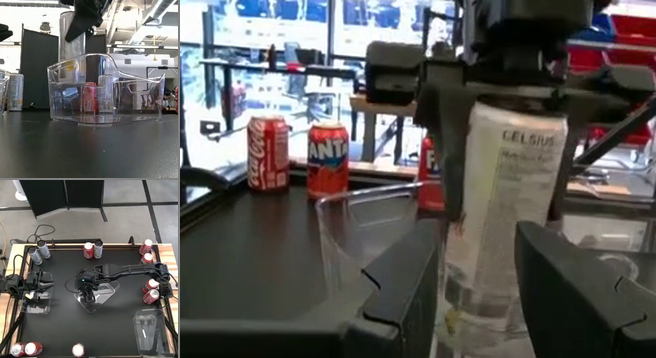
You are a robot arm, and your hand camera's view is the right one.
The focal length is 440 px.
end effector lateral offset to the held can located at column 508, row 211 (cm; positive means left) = -2.9
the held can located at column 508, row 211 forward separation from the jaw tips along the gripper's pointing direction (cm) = 12.5
